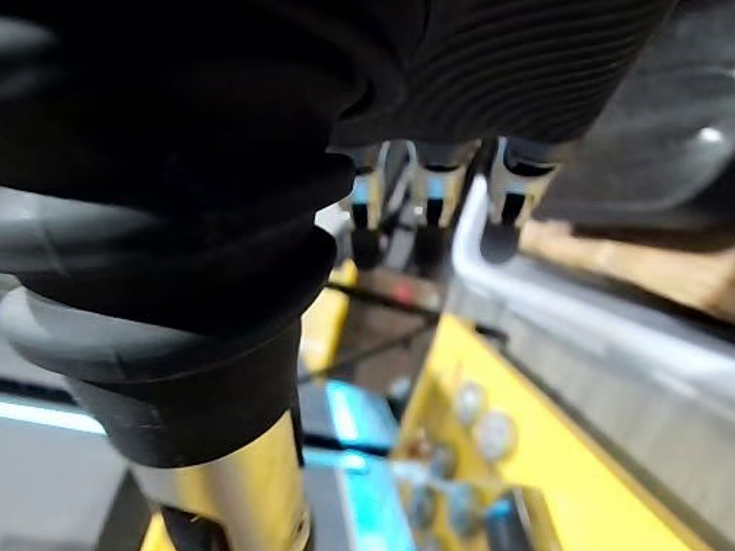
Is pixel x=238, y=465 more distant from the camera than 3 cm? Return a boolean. True
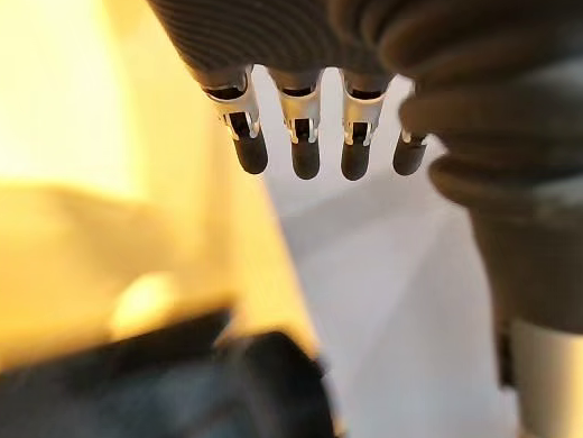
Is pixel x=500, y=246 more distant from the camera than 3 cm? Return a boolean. True
